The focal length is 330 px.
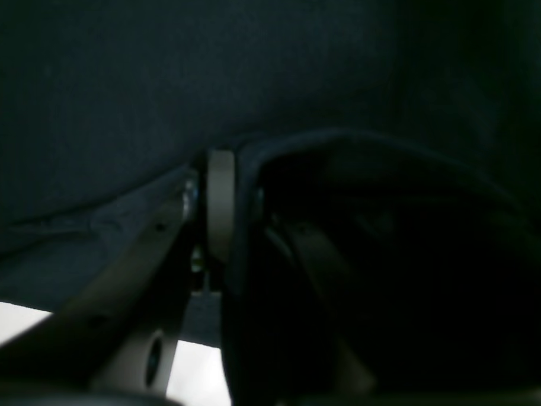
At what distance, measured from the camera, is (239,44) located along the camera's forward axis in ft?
0.536

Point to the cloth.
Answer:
(57, 109)

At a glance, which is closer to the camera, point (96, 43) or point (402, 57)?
point (402, 57)

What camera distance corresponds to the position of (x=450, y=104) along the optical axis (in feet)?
0.445

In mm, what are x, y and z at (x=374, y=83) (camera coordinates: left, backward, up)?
(-43, -145, 51)

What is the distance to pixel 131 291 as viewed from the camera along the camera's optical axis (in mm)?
62

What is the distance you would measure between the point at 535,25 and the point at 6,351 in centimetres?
17.7

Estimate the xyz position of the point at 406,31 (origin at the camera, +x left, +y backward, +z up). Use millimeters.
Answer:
(-54, -138, 69)

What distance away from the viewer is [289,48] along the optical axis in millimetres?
155

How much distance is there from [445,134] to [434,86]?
2.0cm

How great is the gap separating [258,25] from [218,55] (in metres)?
0.025

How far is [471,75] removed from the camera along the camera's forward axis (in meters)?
0.133

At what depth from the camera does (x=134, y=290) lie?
62 millimetres

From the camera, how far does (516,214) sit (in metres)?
0.131

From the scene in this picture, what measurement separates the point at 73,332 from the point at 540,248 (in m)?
0.151

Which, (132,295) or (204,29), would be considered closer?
(132,295)

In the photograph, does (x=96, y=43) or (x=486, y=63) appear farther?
(x=96, y=43)

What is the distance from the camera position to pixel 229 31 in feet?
0.540
